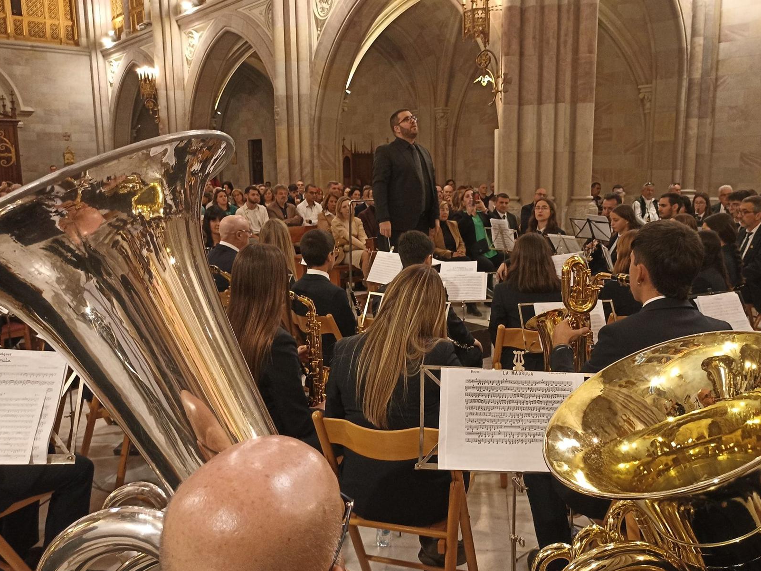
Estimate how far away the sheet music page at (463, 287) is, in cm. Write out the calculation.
Opposite edges: (439, 275), (487, 275)
True size ≈ 31.7 cm
Size in the image = 487 − 439 = 48 px
Focal length ≈ 620 px
Depth = focal length × true size / size in the image = 620 × 31.7 / 48 = 409.5 cm
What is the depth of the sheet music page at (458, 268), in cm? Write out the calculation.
Opposite edges: (440, 269), (477, 268)
True size ≈ 24.8 cm
Size in the image = √((477 − 440)² + (269 − 268)²) = 37 px
Depth = focal length × true size / size in the image = 620 × 24.8 / 37 = 415.6 cm
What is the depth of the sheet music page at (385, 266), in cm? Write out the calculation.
Opposite edges: (370, 268), (403, 268)
True size ≈ 23.8 cm
Size in the image = 403 − 370 = 33 px
Depth = focal length × true size / size in the image = 620 × 23.8 / 33 = 447.2 cm
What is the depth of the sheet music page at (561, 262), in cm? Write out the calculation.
Opposite edges: (553, 262), (582, 253)
True size ≈ 22.3 cm
Size in the image = √((582 − 553)² + (262 − 253)²) = 30 px
Depth = focal length × true size / size in the image = 620 × 22.3 / 30 = 460.9 cm
